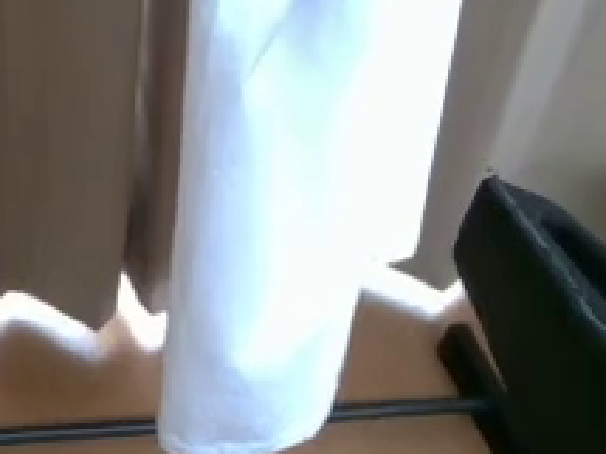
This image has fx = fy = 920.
pixel (404, 297) distance from viewpoint: 131 cm
pixel (63, 396) distance from viewpoint: 107 cm
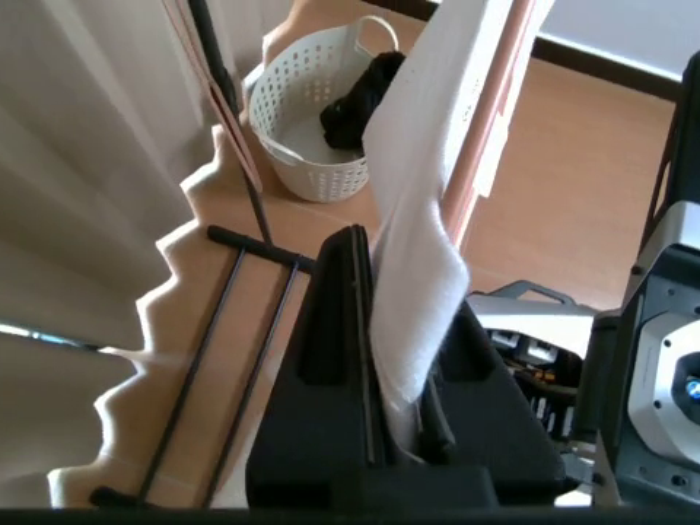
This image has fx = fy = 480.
pixel (274, 305) distance from viewpoint: 138 cm
pixel (37, 185) distance from viewpoint: 75 cm
